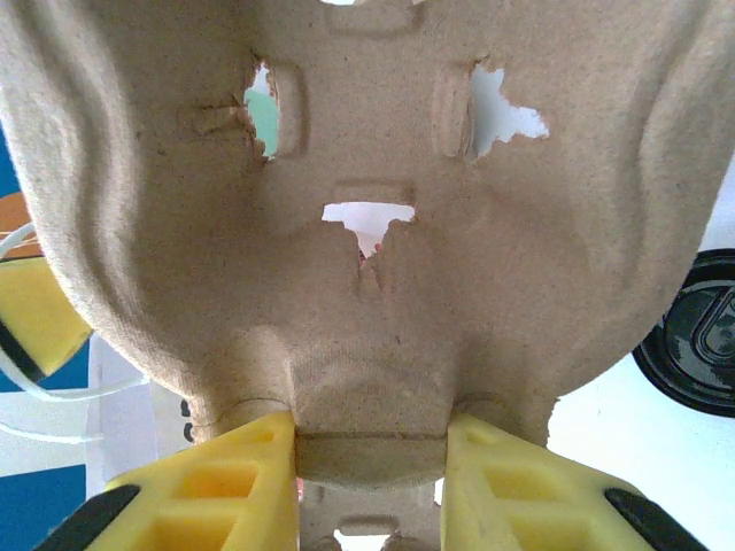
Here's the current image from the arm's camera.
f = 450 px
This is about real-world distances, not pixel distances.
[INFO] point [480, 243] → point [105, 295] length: 7.1 cm
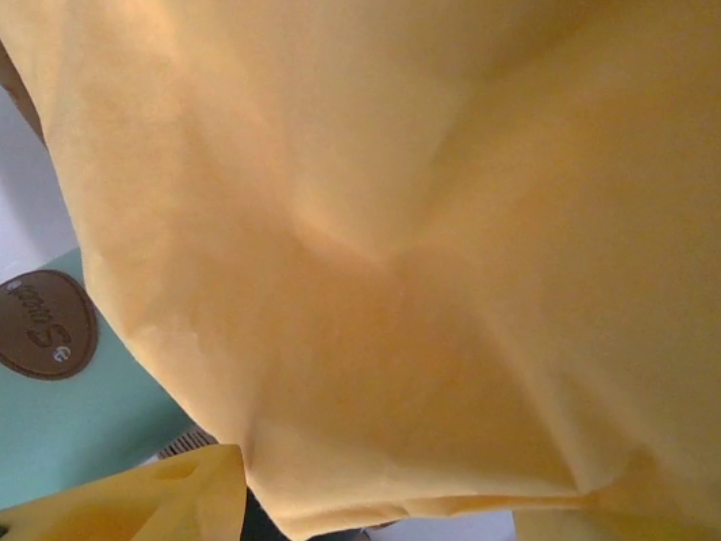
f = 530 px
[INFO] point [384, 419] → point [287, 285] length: 3.0 cm
